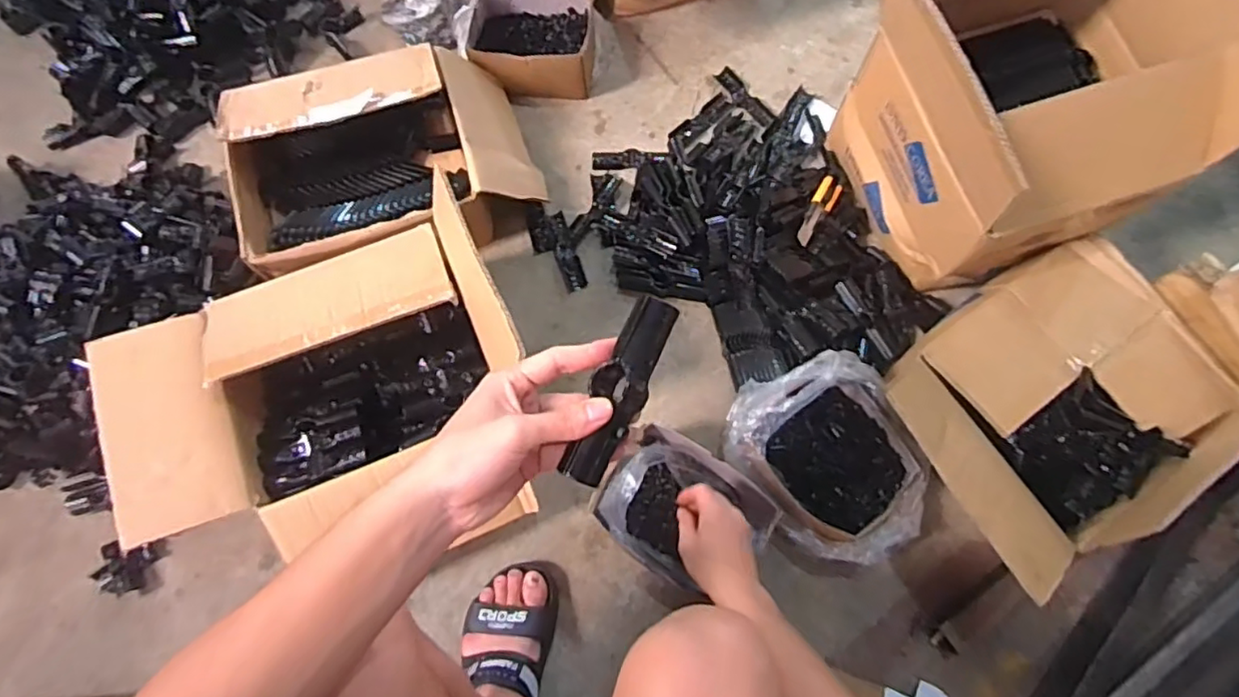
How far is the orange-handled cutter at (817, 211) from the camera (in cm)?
95.1
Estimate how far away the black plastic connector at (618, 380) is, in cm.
42.0
